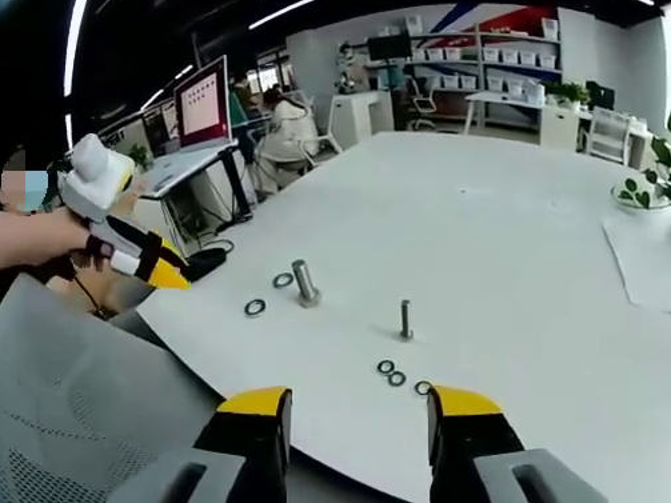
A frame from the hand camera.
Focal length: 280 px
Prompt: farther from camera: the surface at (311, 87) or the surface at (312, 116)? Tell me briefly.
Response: The surface at (311, 87) is the farther one.

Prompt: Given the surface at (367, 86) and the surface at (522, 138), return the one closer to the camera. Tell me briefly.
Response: That would be the surface at (522, 138).

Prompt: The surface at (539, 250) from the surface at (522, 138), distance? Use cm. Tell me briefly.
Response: Straight line: 438 cm.

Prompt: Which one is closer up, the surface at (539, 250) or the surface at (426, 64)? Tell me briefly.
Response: Should be the surface at (539, 250).

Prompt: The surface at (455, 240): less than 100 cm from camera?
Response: Yes.

